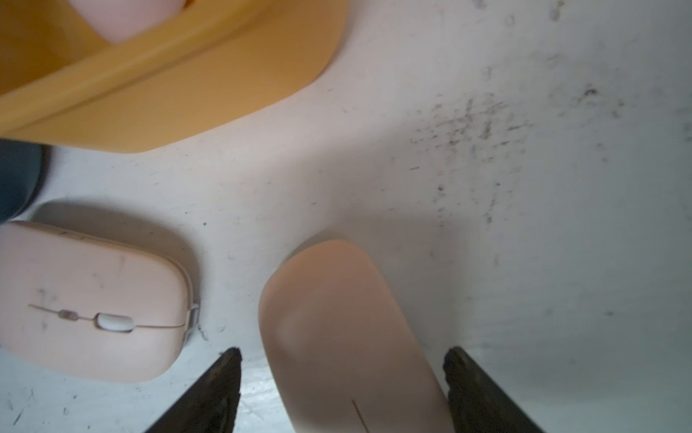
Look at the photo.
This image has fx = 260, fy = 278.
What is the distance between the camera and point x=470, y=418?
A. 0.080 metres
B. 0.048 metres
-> A. 0.080 metres
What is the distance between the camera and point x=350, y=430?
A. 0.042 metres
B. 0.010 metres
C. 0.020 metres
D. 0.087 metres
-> D. 0.087 metres
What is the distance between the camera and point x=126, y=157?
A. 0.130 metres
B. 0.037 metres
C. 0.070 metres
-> A. 0.130 metres
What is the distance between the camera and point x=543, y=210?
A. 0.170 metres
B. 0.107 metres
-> B. 0.107 metres
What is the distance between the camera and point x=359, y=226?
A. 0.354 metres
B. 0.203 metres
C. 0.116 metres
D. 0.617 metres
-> C. 0.116 metres
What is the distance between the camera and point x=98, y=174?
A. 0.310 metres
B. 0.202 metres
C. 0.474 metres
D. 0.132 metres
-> D. 0.132 metres
